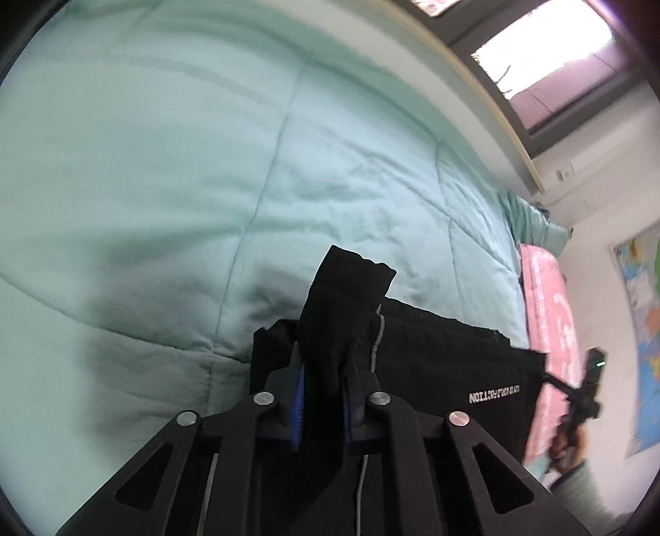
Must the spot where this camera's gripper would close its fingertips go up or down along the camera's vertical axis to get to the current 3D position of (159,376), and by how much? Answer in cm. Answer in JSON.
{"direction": "down", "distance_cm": 3.2}

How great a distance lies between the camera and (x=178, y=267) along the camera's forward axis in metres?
0.164

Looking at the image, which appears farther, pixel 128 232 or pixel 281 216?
pixel 281 216

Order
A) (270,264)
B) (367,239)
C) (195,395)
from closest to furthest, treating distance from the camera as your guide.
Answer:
(195,395) → (270,264) → (367,239)

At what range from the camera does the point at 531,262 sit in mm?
638

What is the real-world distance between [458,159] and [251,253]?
628 mm

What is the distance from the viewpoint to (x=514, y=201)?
67.5 centimetres

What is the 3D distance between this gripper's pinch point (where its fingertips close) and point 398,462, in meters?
0.084

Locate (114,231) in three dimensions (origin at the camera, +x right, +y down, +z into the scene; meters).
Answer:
(-0.157, -0.033, 0.136)

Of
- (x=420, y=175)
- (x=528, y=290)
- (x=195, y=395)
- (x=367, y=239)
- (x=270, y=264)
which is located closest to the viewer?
(x=195, y=395)

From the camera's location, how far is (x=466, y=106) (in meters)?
0.503

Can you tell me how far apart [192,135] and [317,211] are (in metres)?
0.157

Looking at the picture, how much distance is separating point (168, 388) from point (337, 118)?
0.400 meters

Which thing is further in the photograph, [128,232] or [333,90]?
[333,90]

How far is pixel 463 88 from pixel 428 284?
0.563 m

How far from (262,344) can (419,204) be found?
35.2 cm

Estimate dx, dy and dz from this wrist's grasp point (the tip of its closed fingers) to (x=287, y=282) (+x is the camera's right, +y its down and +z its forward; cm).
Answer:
(-3.4, -3.0, 8.7)

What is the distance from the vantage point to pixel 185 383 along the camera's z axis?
14.1 centimetres

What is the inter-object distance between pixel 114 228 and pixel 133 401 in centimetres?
12.4

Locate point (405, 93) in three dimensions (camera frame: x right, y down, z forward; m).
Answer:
(0.188, -0.436, 0.463)

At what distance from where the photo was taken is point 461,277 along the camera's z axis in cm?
41.6

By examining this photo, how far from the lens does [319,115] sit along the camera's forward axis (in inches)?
12.40

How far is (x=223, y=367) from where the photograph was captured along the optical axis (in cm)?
16.0

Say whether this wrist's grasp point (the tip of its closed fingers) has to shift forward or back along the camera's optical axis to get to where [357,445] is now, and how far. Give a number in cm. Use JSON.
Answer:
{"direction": "back", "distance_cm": 6.5}

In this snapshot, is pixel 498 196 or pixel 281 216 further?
pixel 498 196

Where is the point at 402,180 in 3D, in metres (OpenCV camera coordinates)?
(0.126, -0.159, 0.385)

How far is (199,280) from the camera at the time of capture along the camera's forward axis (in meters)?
0.172
